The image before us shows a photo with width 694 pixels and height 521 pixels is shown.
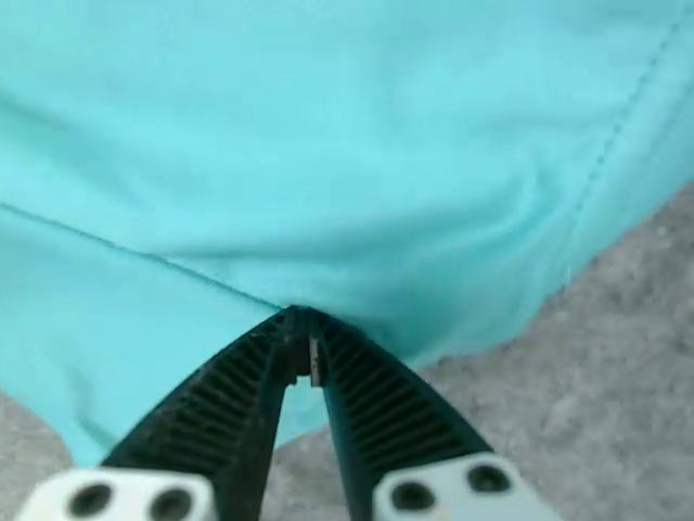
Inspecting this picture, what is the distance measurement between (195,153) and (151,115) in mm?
13

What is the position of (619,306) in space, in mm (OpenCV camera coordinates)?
(71, 13, 126)

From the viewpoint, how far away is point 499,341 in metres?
0.132

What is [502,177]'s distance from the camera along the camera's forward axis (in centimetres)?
10.8

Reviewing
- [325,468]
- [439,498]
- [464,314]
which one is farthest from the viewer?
[325,468]

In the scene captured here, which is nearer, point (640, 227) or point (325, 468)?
point (640, 227)

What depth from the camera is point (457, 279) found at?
0.119m

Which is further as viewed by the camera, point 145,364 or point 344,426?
point 145,364

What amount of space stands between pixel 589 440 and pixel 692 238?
6.9cm

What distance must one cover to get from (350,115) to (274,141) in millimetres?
18

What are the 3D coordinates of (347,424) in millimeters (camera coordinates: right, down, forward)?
(1, 32, 91)

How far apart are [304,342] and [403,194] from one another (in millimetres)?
43

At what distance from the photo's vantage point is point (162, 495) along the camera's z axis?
73 millimetres

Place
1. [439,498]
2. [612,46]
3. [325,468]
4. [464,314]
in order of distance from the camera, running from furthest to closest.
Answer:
[325,468]
[464,314]
[612,46]
[439,498]

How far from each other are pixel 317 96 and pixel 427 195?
0.033 metres

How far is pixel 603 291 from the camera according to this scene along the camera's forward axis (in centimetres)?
12.4

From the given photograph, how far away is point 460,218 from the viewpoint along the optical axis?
0.112 m

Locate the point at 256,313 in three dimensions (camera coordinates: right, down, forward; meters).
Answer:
(-0.022, 0.016, 0.129)

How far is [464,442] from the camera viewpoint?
85 millimetres

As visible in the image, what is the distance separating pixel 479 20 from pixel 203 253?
81 mm

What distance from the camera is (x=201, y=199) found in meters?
0.117

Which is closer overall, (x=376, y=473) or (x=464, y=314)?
(x=376, y=473)

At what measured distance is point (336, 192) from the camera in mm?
112
